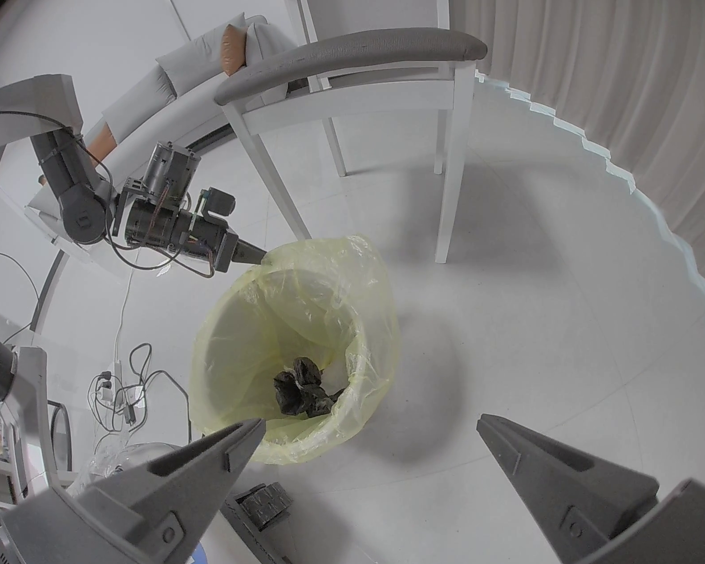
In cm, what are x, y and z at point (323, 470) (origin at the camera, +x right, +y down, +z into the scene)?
(-6.3, 36.3, 36.1)

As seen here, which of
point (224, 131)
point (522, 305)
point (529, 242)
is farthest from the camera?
point (224, 131)

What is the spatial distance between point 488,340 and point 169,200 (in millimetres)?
569

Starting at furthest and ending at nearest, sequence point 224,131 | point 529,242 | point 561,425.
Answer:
point 224,131, point 529,242, point 561,425

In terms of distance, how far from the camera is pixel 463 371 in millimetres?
401

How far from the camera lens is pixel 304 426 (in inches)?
9.13

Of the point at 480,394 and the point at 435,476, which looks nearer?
the point at 435,476

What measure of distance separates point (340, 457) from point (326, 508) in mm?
111

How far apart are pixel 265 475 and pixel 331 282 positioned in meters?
0.445

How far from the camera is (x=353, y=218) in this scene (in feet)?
2.220

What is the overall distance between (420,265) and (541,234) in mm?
368

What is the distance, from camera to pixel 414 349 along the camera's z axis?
44.8 cm

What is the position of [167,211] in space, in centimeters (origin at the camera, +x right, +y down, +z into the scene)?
(-21.2, -8.4, 22.2)

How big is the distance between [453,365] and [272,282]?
364 millimetres

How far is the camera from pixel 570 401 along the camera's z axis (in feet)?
1.009

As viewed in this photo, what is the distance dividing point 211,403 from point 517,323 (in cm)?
56.4

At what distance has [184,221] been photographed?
0.772ft

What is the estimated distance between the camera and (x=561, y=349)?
0.364 m

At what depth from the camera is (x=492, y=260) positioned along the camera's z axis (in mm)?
508

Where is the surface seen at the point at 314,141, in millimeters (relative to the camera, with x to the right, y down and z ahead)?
(-184, -668, 1015)

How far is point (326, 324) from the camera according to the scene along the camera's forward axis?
0.322 m

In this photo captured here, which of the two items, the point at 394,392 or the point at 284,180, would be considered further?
the point at 284,180

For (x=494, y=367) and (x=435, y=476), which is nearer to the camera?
(x=435, y=476)
